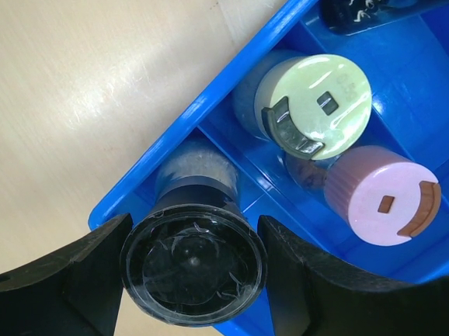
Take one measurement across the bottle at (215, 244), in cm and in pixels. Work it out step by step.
Real size ≈ 4.9 cm
Edges: (150, 214), (266, 268)
Apparent size = √((266 - 150)² + (268 - 214)²) = 128 px
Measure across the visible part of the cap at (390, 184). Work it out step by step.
Real size ≈ 4.2 cm
Edges: (350, 225), (413, 162)
Apparent size = √((413 - 350)² + (225 - 162)²) = 89 px
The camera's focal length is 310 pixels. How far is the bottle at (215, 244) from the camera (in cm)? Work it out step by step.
Depth = focal length × real size / apparent size = 310 × 4.9 / 128 = 11.9 cm
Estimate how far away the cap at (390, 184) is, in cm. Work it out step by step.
Depth = focal length × real size / apparent size = 310 × 4.2 / 89 = 14.6 cm
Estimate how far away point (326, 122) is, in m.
0.136
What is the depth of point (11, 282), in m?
0.071
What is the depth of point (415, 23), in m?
0.220
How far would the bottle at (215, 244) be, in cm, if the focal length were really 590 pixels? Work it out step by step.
Depth = focal length × real size / apparent size = 590 × 4.9 / 128 = 22.6 cm
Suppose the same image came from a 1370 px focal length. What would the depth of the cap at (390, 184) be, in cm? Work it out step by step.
Depth = focal length × real size / apparent size = 1370 × 4.2 / 89 = 64.7 cm
